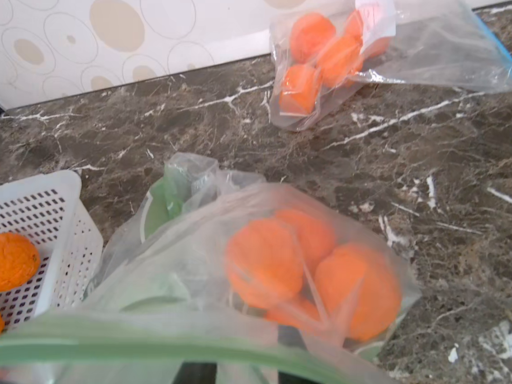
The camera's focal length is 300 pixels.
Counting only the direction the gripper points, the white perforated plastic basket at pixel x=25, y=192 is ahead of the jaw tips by 0.27 meters.
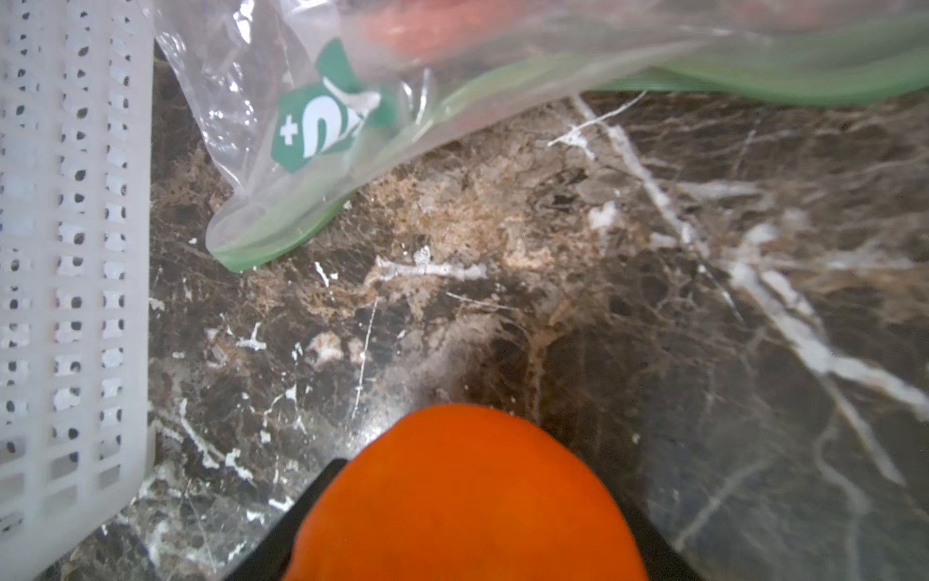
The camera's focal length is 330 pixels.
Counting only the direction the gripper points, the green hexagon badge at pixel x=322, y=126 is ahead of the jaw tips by 0.07 meters.
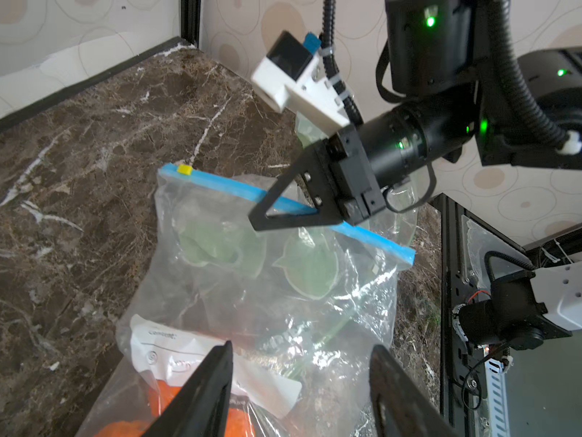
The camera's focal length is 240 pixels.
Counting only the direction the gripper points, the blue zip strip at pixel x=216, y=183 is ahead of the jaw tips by 0.16 meters.
